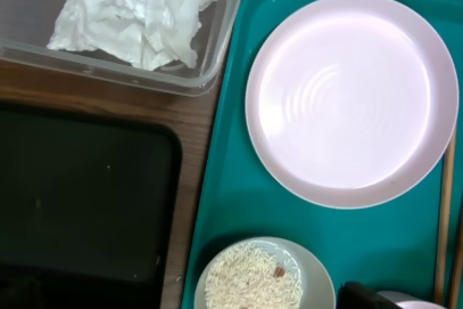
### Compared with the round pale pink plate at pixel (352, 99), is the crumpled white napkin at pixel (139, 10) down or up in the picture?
up

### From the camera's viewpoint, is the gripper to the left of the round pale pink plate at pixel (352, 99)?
Yes

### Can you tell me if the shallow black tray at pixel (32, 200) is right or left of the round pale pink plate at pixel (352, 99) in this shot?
left

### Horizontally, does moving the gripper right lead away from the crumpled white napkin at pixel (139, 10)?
Yes

